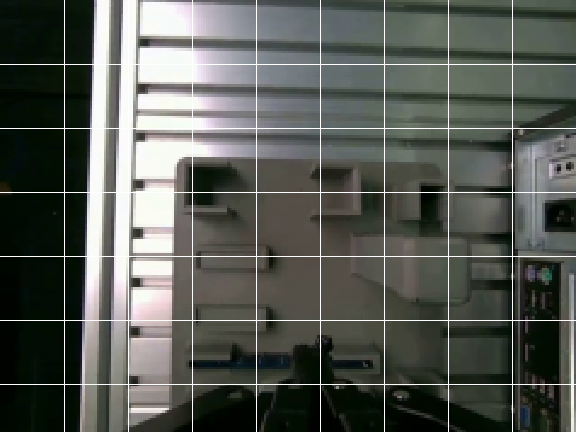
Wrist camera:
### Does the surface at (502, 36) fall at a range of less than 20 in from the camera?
Yes

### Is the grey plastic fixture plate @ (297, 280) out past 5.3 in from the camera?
Yes

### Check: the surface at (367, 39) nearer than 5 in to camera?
No

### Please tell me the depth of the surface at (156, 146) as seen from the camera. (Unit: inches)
11.4 in

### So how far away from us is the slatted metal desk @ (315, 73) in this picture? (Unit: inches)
11.7 in

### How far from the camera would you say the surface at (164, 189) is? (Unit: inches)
11.4 in

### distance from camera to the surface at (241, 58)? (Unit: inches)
11.6 in

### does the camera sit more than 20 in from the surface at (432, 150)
No

